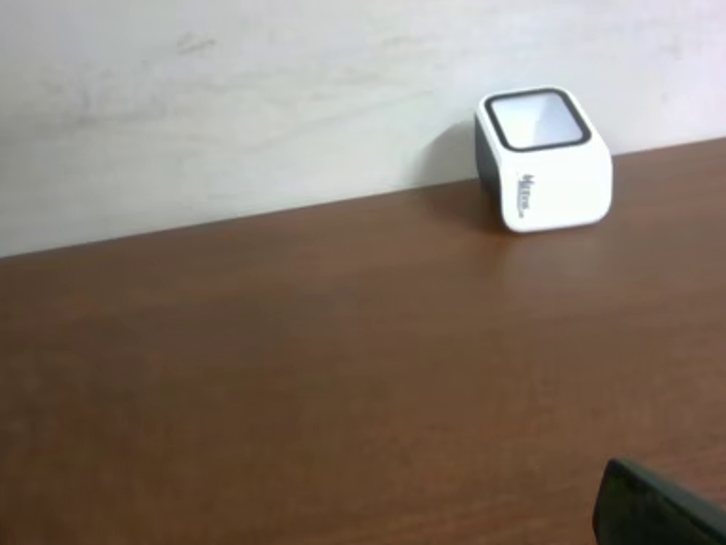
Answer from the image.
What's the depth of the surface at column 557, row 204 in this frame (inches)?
The depth is 20.6 inches.
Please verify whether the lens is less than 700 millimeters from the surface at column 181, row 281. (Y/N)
Y
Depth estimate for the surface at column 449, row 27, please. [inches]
About 22.7 inches from the camera.
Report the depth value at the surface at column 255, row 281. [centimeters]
I'd estimate 50.5 centimeters.
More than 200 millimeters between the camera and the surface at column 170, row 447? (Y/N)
Y
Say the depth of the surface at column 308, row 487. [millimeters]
That's 314 millimeters.
